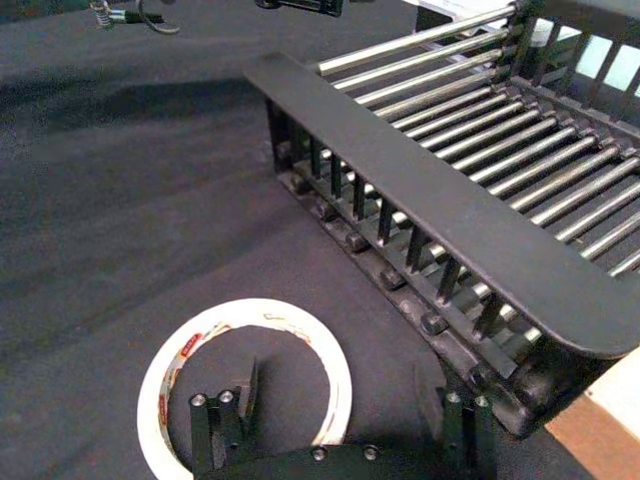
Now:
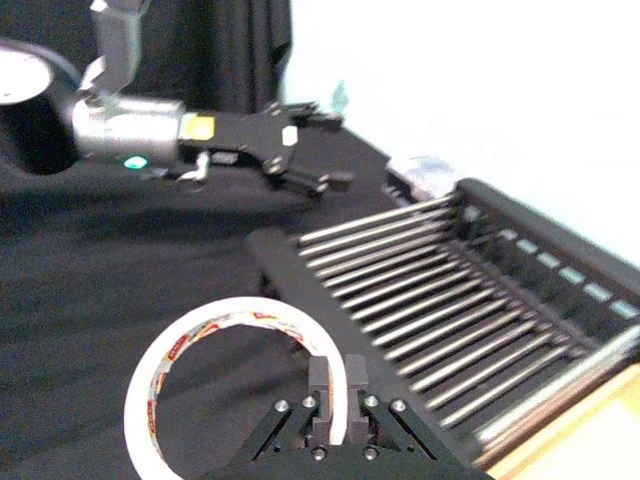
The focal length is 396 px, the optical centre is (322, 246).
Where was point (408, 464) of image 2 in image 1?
on the gripper
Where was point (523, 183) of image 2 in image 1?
out of view
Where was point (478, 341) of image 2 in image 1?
[562, 190]
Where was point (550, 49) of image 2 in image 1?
out of view
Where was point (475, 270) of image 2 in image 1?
[547, 108]
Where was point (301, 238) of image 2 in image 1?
[321, 67]
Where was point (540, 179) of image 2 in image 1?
out of view
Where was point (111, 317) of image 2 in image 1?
[92, 207]
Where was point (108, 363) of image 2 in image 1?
[92, 258]
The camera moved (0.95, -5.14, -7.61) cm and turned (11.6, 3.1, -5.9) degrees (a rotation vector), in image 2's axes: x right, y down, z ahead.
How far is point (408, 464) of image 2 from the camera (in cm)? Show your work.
Match in image 1: it moves with the camera, so can't triangulate
Estimated depth ≈ 11.2 cm
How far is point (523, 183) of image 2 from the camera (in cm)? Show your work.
Match in image 1: out of view, so can't triangulate
Estimated depth ≈ 47.7 cm
